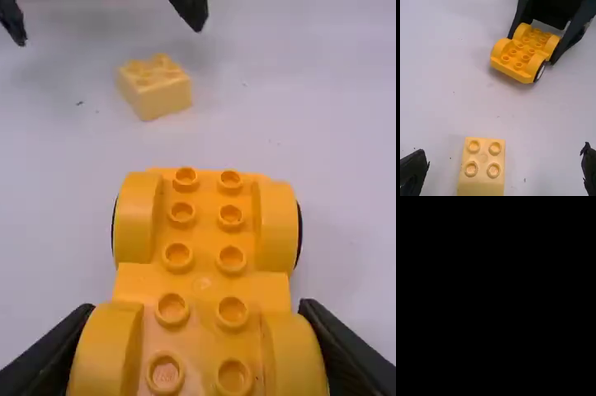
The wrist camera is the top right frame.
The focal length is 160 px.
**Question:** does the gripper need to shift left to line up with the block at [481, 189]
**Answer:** yep

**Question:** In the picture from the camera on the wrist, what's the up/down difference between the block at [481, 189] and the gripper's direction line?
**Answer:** 2.9 centimeters down

